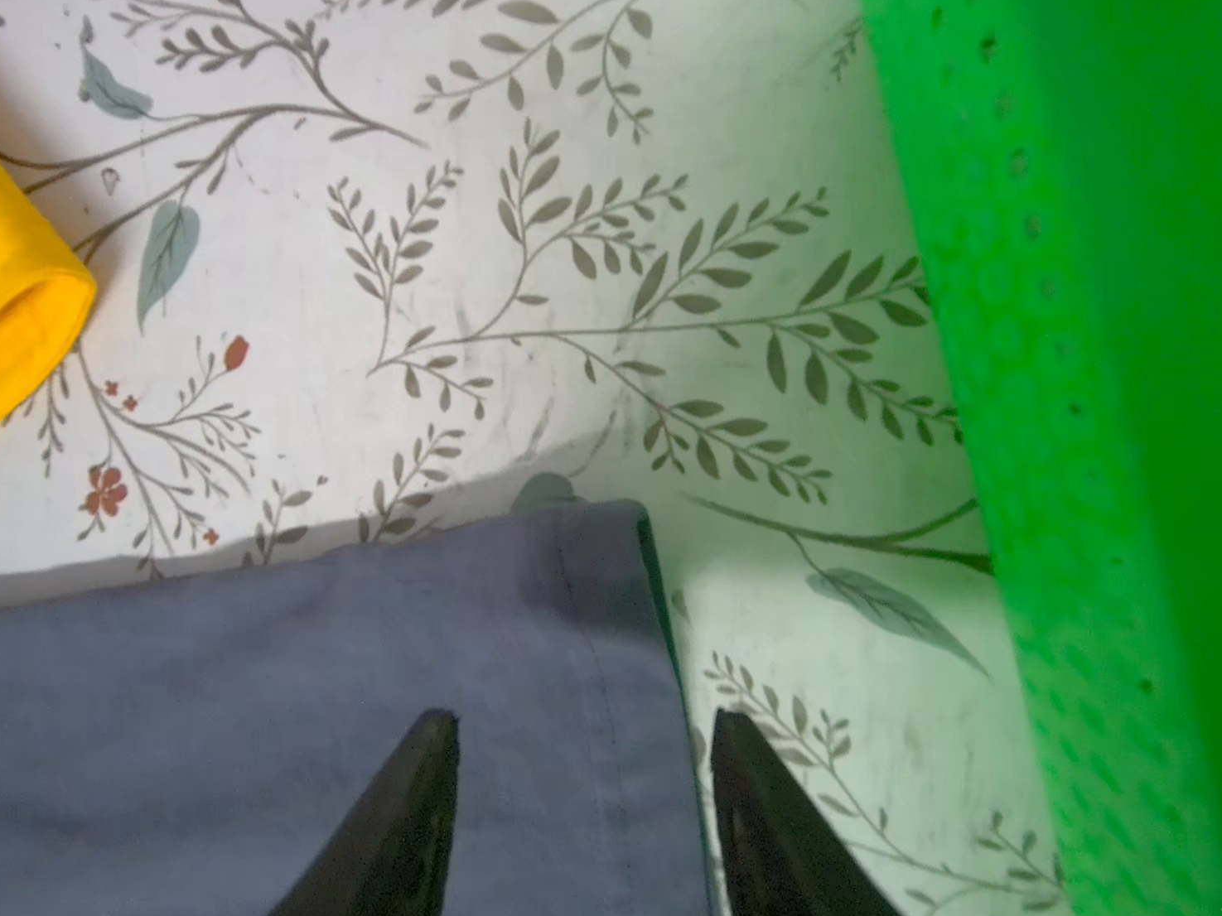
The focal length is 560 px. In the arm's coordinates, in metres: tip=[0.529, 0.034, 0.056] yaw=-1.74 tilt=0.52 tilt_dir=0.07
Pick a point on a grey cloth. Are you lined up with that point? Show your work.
Grey cloth: at (102, 763)
Where the gripper would land: (600, 665)
Error right in the picture ≈ -0.135 m
Error up in the picture ≈ -0.031 m
Picture right, in the arm's axes = (cos(yaw), sin(yaw)) = (cos(-1.74), sin(-1.74)) = (-0.168, -0.986)
Picture up, in the arm's axes = (-sin(yaw), cos(yaw)) = (0.986, -0.168)
Move = error right × picture right + error up × picture up = -0.135 × (-0.168, -0.986) + (-0.031) × (0.986, -0.168) = (-0.008, 0.138) m
Goal = tip + move = (0.529, 0.034) + (-0.008, 0.138) = (0.521, 0.172) m
Length of the move = √((-0.008)² + 0.138²) = 0.138 m
Lined up (within 0.02 m)? 0.138 ≥ 0.02, so no
